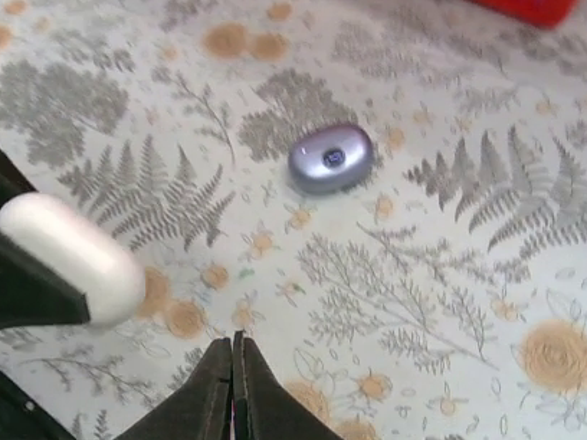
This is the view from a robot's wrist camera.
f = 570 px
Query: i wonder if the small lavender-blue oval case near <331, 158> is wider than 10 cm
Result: no
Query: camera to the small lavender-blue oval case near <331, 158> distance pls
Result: approximately 40.8 cm
